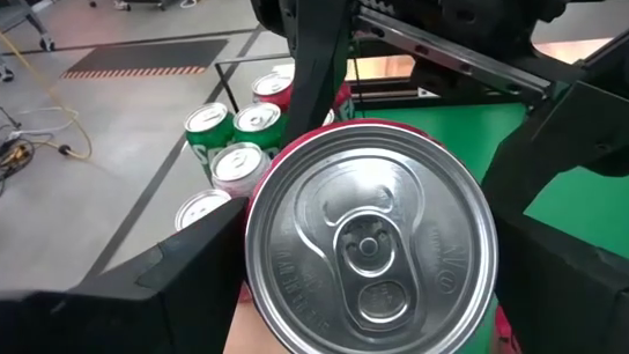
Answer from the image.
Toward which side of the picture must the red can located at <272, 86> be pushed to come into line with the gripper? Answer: right
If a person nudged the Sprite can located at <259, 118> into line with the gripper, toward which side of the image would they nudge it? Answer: right
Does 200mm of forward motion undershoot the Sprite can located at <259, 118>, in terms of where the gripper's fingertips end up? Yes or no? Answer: yes
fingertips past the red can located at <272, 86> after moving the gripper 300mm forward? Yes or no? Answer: no
